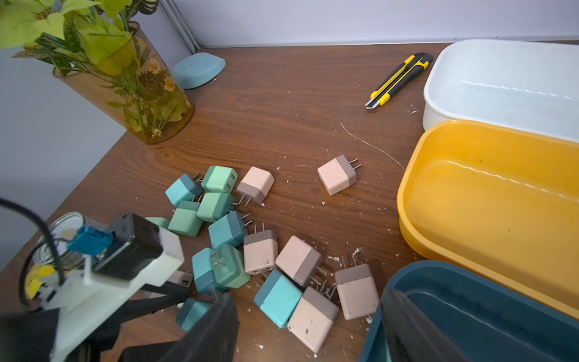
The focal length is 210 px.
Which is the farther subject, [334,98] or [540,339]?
[334,98]

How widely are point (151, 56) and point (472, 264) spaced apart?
0.610 metres

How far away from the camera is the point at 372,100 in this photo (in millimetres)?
411

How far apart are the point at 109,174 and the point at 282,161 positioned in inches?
17.62

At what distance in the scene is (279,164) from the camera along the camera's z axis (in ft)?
1.324

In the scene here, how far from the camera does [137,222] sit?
0.530 feet

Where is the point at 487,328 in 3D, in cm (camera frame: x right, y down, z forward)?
(19.8, 13.8, 19.5)

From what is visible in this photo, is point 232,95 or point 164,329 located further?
point 232,95

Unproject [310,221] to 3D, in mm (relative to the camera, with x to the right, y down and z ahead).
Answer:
(33, 59, 321)

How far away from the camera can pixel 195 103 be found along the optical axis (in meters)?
0.616

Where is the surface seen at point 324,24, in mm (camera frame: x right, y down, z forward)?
(87, -358, 519)

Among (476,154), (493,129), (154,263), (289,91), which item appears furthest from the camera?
(289,91)

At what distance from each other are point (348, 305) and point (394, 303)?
0.553ft

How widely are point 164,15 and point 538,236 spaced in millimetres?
957

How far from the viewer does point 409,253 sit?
0.256 meters

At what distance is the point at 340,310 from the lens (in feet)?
0.799

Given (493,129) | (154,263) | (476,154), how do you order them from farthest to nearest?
(476,154) > (493,129) > (154,263)

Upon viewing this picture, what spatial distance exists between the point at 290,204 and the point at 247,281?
4.87 inches

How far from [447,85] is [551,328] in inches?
13.38

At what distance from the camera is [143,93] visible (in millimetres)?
469

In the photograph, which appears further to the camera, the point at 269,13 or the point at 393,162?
the point at 269,13

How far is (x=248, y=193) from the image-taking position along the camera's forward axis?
1.150ft

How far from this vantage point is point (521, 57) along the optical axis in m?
0.286
